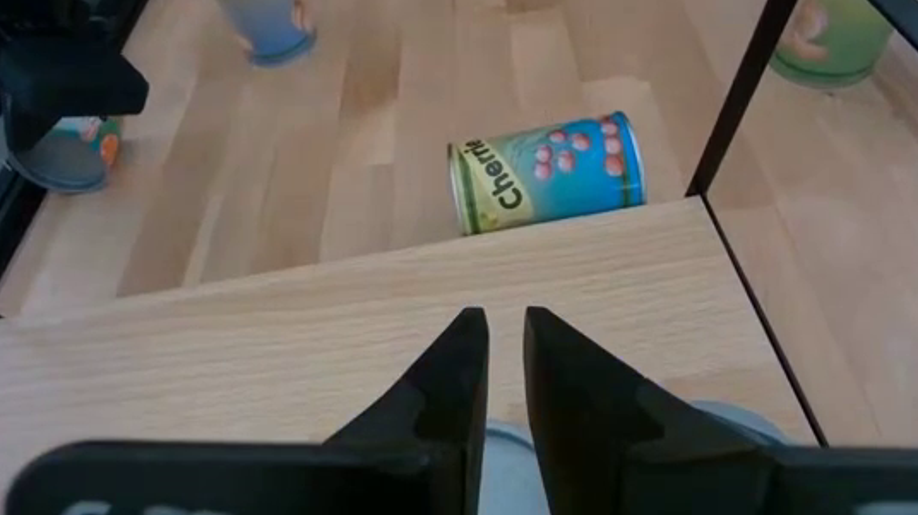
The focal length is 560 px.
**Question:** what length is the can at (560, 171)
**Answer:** 3.8 in

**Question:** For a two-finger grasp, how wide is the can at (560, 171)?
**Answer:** 2.0 in

